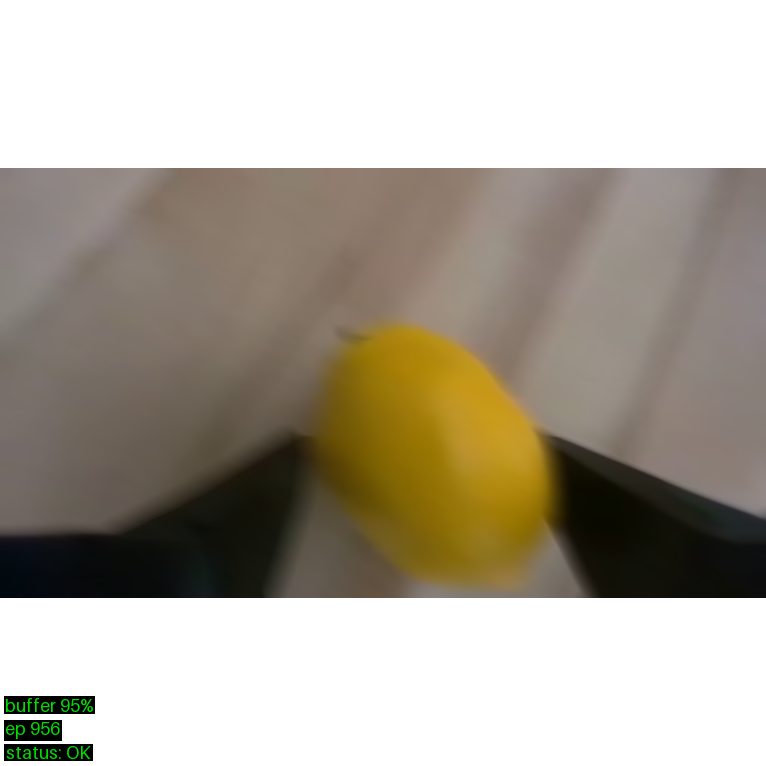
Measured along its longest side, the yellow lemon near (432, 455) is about 66 mm.
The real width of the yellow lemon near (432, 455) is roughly 46 mm.
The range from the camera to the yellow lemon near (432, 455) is 78 mm.
